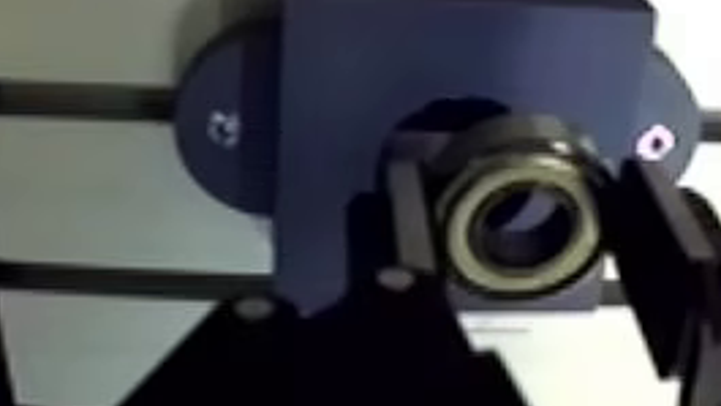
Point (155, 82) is 0 in above the table.
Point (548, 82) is 1 in above the table.
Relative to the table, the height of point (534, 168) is 2 in.
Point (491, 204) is 2 in above the table.
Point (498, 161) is 2 in above the table.
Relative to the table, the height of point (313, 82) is 1 in.
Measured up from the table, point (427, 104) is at 1 in.
